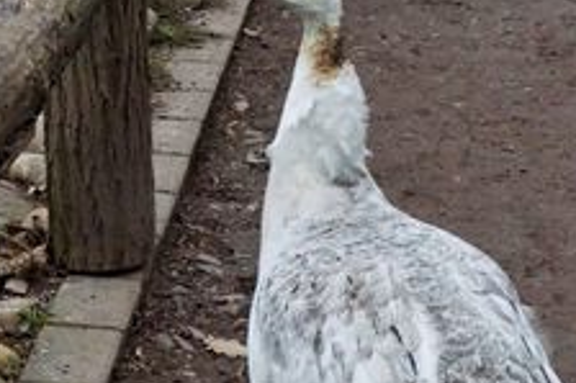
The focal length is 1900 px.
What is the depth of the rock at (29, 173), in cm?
563.7
